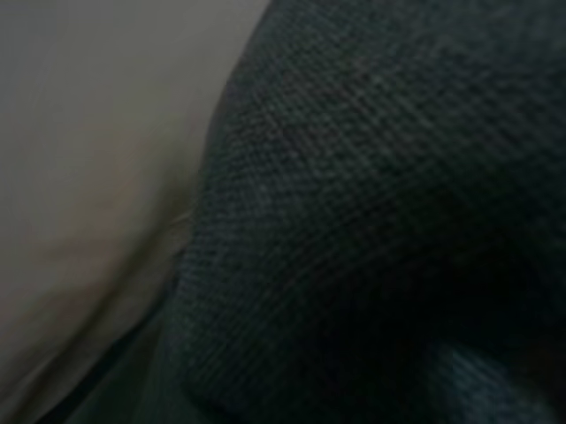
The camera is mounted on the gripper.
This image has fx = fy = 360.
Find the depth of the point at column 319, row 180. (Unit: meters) It's roughly 0.071 m from the lens.
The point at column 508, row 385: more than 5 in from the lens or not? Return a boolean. False
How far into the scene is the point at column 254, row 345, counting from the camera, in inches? 2.9 in, roughly.
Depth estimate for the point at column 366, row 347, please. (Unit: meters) That's 0.069 m.
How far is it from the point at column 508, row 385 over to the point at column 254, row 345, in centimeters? That's roughly 4.6 cm.
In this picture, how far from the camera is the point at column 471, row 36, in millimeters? The point at column 471, row 36 sits about 63 mm away.
